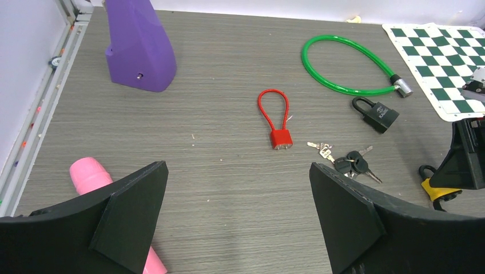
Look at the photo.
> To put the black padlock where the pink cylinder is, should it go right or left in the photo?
left
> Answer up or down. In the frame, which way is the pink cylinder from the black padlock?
down
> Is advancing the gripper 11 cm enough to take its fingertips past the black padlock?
no
